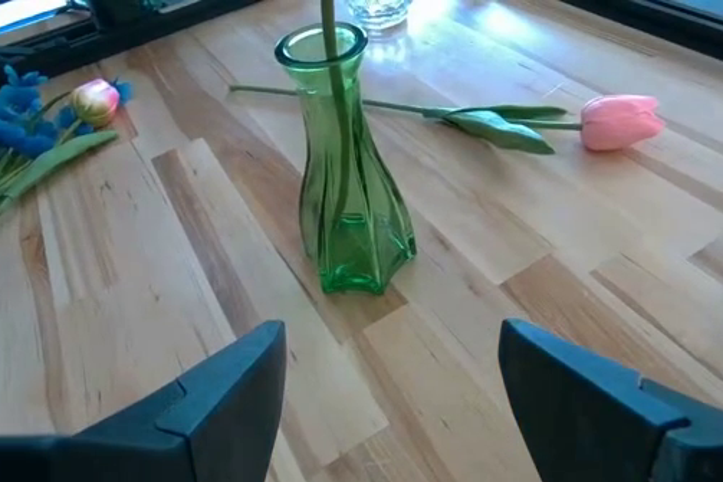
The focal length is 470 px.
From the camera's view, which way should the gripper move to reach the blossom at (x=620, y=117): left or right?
right
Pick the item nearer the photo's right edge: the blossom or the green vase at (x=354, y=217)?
the blossom
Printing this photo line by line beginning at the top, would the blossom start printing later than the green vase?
no
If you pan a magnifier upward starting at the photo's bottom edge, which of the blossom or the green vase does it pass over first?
the green vase
